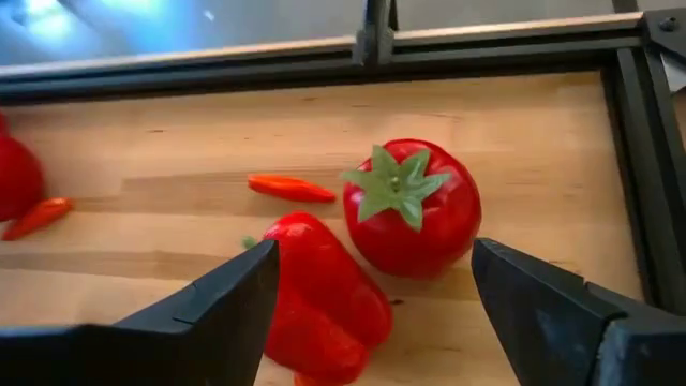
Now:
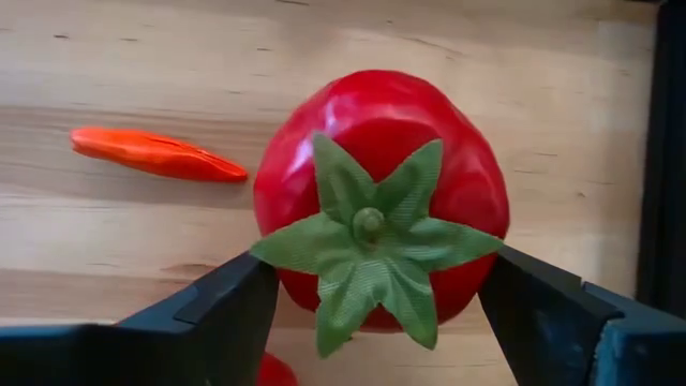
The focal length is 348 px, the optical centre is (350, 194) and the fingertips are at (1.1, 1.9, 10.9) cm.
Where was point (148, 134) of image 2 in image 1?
[284, 177]
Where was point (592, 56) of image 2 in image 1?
[556, 107]
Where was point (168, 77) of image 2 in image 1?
[295, 150]
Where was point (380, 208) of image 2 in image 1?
[400, 177]
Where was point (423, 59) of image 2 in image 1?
[436, 124]
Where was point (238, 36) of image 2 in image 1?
[332, 126]
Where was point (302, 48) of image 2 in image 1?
[366, 128]
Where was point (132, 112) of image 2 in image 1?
[277, 169]
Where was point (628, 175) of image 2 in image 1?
[605, 178]
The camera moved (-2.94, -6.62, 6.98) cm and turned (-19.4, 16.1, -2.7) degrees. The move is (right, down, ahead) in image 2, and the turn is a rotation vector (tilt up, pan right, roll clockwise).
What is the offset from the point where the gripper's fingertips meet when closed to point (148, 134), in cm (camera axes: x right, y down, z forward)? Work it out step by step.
Same point in image 1: (284, 177)
Lens distortion: small
Without the rotation = (284, 177) rotated by (19.4, -16.1, 2.7) degrees = (166, 36)
Shift in y = 36 - 134 = -98 px
Pixels from centre = 36 - 194 = -158 px
Depth = (focal length · move down - pixels from centre · move ahead) / shift = (348 · (-6.62) - (-158) · 6.98) / (-98) = (-2303.76 - (-1102.84)) / (-98) = -1200.92 / (-98) = 12.3 cm
Right of the camera = (x - centre x) · depth / focal length = (148 - 350) · 12.3 / 348 = -7.1 cm
Down from the camera = (y - centre y) · depth / focal length = (134 - 194) · 12.3 / 348 = -2.1 cm
Offset = (right, down, depth) - fingertips = (-7.1, -2.1, 12.3) - (1.1, 1.9, 10.9) = (-8.2, -4.0, 1.4) cm
Between the fingers? no
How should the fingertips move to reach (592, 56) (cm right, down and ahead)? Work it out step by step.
Same point in image 1: (556, 107)
Lens distortion: small
Without the rotation = (556, 107) rotated by (19.4, -16.1, 2.7) degrees = (465, -7)
Shift in x = 465 - 592 = -127 px
Pixels from centre = 465 - 350 = 115 px
Depth = (focal length · move right - pixels from centre · move ahead) / shift = (348 · (-2.94) - 115 · 6.98) / (-127) = (-1023.12 - 802.7) / (-127) = -1825.82 / (-127) = 14.4 cm
Right of the camera ≈ 10.2 cm
Down from the camera ≈ -5.8 cm
Offset = (right, down, depth) - fingertips = (10.2, -5.8, 14.4) - (1.1, 1.9, 10.9) = (9.1, -7.7, 3.5) cm
Between the fingers? no
